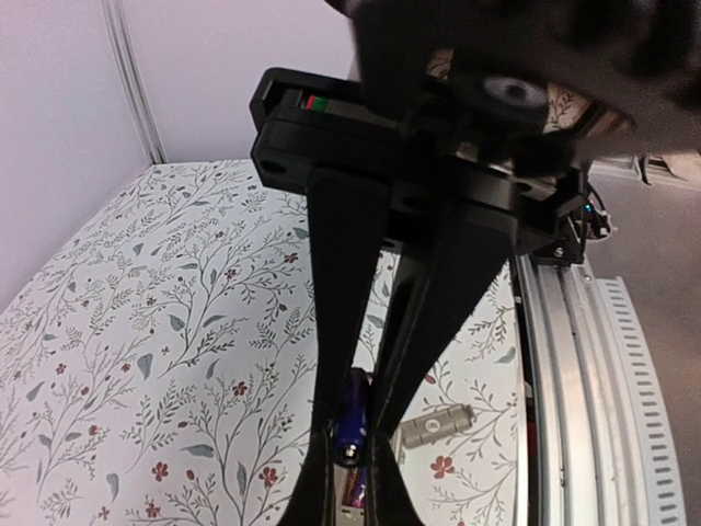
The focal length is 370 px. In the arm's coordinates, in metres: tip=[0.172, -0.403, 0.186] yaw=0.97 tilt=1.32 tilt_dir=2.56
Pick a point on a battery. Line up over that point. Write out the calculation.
Battery: at (348, 424)
Where the gripper would land: (349, 447)
Gap right in the picture ~ 0.001 m
Gap up in the picture ~ 0.004 m
Picture right, in the arm's axes = (cos(yaw), sin(yaw)) = (cos(0.97), sin(0.97)) = (0.565, 0.825)
Picture up, in the arm's axes = (-sin(yaw), cos(yaw)) = (-0.825, 0.565)
Move = gap right * picture right + gap up * picture up = 0.001 * (0.565, 0.825) + 0.004 * (-0.825, 0.565) = (-0.003, 0.003) m
Goal = tip + move = (0.172, -0.403) + (-0.003, 0.003) = (0.169, -0.400) m
Length of the move = sqrt((-0.003)**2 + 0.003**2) = 0.004 m
Lined up to begin with (within 0.02 m)? 0.004 < 0.02, so yes
